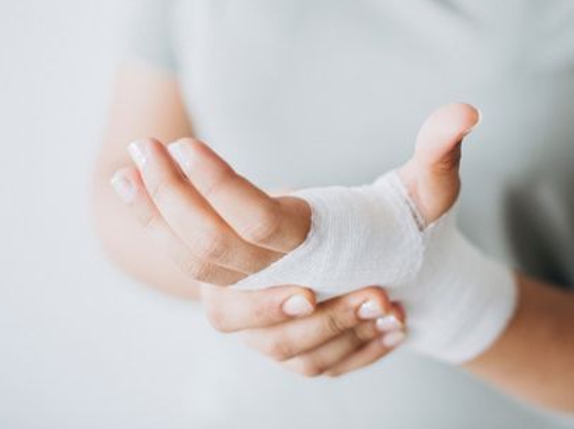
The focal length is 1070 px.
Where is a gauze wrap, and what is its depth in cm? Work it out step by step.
Pixel: (400, 267)
Edges: (294, 194), (510, 317)
Apparent size = sqrt((510 - 294)^2 + (317 - 194)^2) = 249 px
True size ≈ 12.5 cm
Depth = focal length * true size / apparent size = 1070 * 12.5 / 249 = 53.7 cm
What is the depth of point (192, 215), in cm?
47.3
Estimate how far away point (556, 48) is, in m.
0.67
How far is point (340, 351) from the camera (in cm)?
58.3
